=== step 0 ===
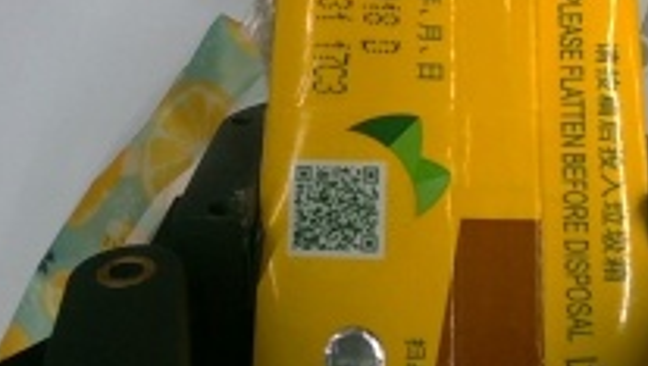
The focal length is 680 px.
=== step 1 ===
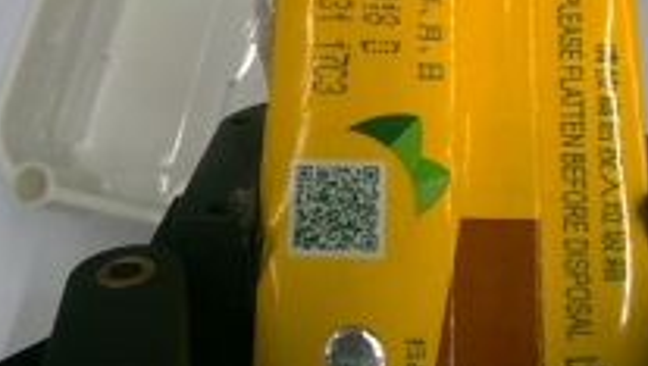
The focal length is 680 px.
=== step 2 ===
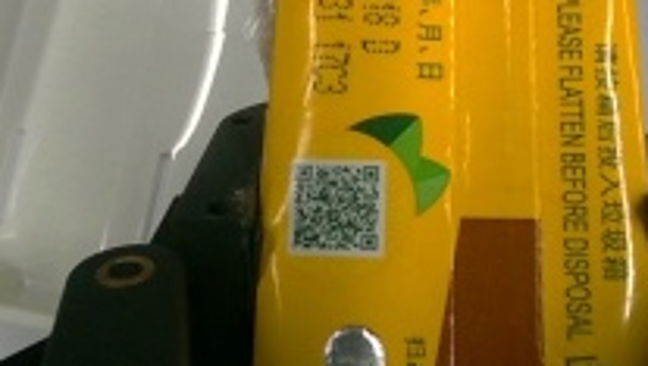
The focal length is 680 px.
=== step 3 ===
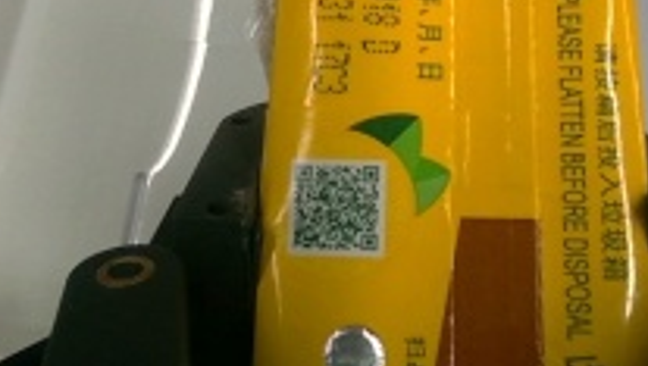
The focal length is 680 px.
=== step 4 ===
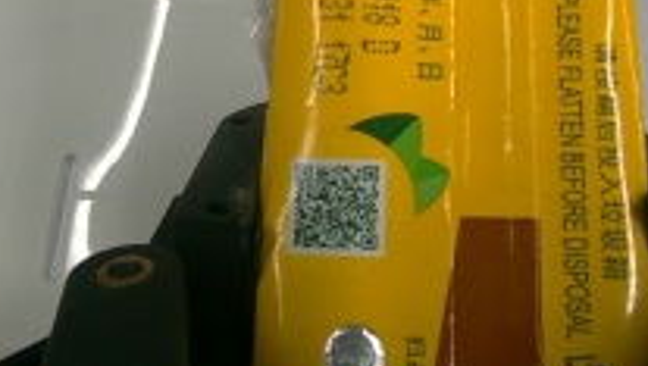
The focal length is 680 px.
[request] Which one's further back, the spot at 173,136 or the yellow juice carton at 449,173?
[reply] The spot at 173,136
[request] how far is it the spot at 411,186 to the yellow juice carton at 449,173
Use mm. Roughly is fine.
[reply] Approximately 4 mm
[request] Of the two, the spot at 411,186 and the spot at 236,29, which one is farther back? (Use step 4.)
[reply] The spot at 236,29
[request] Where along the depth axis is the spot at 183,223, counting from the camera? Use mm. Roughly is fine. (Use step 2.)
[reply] Approximately 75 mm
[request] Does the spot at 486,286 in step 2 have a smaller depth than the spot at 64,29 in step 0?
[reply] Yes
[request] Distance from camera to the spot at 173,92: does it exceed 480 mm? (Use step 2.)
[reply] No
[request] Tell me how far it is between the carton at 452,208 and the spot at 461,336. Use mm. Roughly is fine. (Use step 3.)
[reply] Approximately 14 mm
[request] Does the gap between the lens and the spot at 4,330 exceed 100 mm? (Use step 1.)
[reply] Yes
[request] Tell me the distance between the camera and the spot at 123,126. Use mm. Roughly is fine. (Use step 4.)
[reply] Approximately 196 mm
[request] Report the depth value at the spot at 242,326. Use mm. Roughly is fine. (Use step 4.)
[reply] Approximately 78 mm
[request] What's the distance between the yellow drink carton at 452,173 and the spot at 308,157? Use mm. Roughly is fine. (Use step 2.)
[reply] Approximately 16 mm
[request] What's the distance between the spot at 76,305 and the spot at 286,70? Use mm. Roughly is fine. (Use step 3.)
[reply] Approximately 33 mm
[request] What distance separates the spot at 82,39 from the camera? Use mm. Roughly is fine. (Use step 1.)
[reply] Approximately 280 mm
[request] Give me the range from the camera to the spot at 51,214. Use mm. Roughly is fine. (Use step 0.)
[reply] Approximately 308 mm
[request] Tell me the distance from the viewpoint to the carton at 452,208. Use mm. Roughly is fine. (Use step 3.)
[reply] Approximately 76 mm
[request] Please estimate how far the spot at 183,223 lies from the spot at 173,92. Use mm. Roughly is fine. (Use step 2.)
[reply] Approximately 185 mm
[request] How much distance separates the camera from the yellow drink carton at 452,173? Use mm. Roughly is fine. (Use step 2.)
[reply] Approximately 76 mm
